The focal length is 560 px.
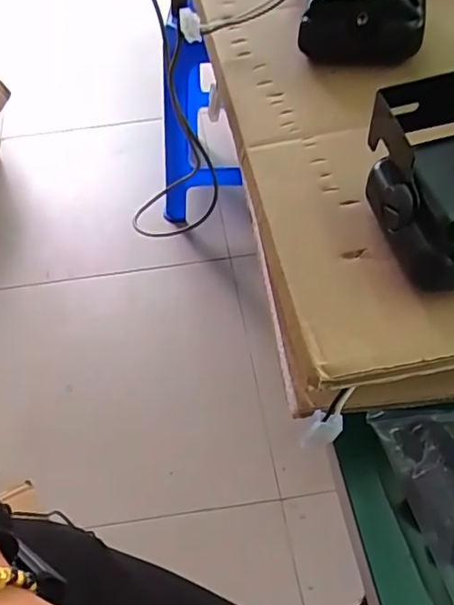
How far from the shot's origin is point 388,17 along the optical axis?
0.31 meters

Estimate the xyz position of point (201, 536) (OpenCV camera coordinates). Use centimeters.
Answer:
(-4.5, 41.7, 96.1)

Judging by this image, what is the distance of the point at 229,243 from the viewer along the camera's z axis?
1297 mm

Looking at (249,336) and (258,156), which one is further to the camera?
(249,336)

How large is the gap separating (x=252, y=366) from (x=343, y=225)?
38.70 inches

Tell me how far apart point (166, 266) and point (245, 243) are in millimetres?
191

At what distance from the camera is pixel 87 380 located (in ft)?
4.41

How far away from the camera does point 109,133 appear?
5.278ft

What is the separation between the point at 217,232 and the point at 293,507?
634 mm

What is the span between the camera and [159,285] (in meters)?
1.33

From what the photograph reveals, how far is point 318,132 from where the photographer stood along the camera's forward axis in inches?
11.31

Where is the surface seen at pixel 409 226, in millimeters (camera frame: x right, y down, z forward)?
(68, -28, 214)

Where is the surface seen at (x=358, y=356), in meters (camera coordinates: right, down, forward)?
(0.048, 0.020, 0.204)

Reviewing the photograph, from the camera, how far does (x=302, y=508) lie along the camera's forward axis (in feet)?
3.15

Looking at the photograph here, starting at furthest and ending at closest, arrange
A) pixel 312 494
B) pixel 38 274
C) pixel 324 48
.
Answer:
pixel 38 274, pixel 312 494, pixel 324 48

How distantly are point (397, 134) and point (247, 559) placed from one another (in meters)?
0.87

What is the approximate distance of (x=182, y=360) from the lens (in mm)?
1320

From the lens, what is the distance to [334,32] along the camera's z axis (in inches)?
12.22

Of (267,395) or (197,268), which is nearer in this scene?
(267,395)

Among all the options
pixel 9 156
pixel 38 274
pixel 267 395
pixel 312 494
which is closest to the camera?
pixel 312 494

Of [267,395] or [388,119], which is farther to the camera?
[267,395]

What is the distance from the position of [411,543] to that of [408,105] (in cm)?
18.1

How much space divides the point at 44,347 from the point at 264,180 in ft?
3.87
